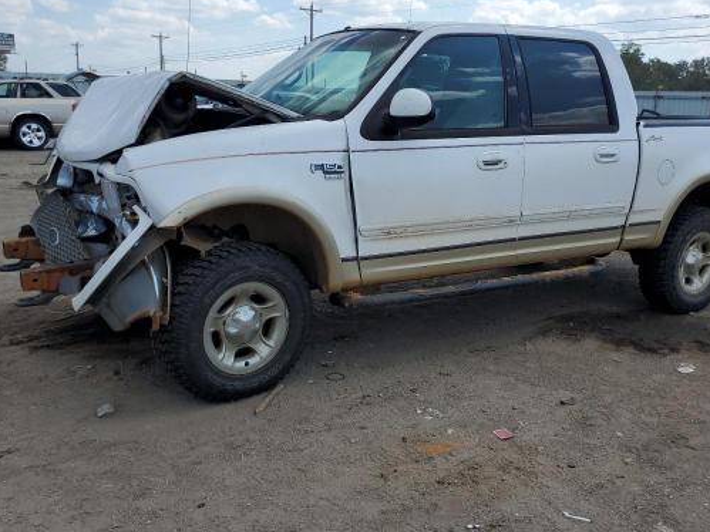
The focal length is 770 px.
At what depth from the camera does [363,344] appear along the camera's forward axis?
17.4 ft

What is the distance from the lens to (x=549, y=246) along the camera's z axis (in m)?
5.18

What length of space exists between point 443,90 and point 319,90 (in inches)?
29.6

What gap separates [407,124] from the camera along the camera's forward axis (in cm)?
424

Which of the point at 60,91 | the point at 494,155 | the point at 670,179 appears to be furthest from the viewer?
the point at 60,91

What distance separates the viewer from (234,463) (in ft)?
11.9

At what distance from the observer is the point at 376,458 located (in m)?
3.70

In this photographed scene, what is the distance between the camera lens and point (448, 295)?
16.8 ft

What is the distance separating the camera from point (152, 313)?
3910 millimetres

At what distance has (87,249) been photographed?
4405 mm

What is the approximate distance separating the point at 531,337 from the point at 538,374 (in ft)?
2.37

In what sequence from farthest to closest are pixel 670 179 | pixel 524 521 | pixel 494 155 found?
pixel 670 179
pixel 494 155
pixel 524 521

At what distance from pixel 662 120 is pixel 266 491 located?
413 cm

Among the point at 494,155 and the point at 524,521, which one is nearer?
the point at 524,521

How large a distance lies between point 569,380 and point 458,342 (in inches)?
35.9

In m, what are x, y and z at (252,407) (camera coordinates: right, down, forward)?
(-0.55, 0.77, 4.22)

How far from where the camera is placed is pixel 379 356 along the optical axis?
5092 millimetres

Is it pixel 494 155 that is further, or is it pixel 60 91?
pixel 60 91

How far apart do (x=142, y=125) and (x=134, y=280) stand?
80cm

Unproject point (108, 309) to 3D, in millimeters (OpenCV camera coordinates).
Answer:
(-1298, 229, 4134)

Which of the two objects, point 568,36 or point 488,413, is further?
point 568,36

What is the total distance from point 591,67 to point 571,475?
3.03 m

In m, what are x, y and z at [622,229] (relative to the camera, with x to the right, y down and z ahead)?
(1.92, -0.26, 5.49)
